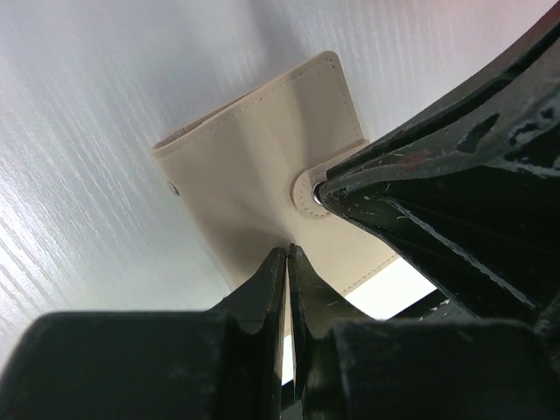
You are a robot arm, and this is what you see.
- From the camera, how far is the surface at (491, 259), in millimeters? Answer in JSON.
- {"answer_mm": 85}
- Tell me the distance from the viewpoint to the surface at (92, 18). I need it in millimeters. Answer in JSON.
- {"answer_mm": 110}
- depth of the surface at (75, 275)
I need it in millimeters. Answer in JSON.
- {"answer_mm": 131}
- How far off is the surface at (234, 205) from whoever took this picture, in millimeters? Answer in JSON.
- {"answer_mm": 132}
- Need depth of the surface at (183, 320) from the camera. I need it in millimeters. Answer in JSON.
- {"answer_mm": 34}
